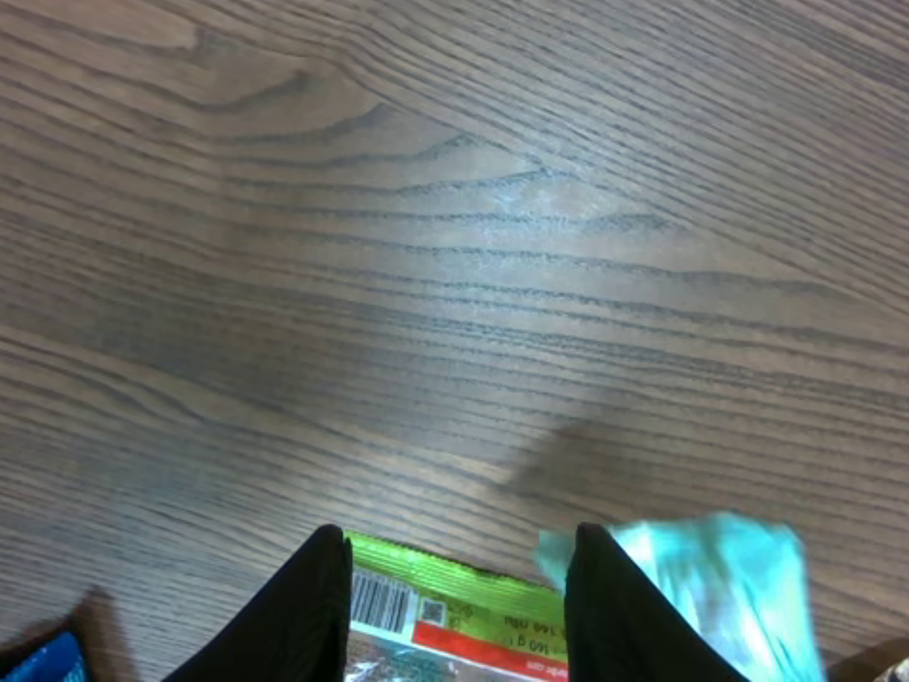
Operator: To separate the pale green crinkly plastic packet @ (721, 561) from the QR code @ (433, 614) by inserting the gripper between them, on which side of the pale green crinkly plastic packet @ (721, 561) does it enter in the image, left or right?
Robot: Left
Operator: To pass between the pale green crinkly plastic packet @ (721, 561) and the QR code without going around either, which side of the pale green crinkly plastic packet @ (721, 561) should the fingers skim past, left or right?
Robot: Left
